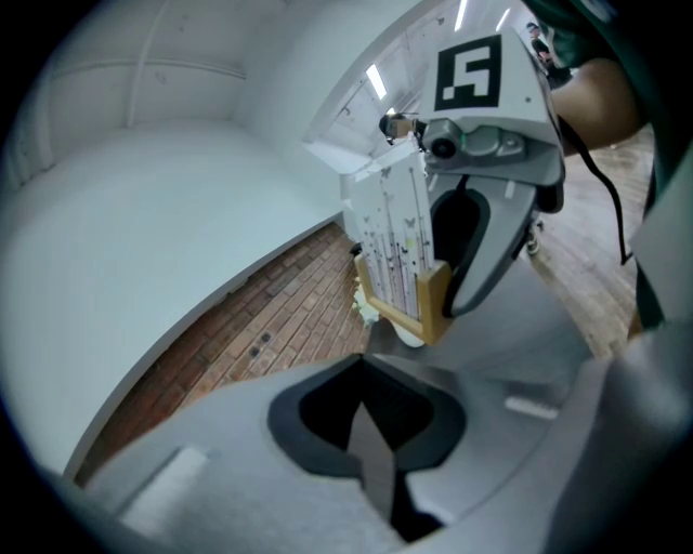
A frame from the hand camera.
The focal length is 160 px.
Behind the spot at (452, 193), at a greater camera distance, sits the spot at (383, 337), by 66.7 cm.
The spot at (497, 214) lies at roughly 9.6 cm from the camera.
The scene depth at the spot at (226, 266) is 51.8 cm.
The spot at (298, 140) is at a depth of 111.7 cm.
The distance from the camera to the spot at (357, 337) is 85.7 cm.
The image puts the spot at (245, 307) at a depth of 60.2 cm.
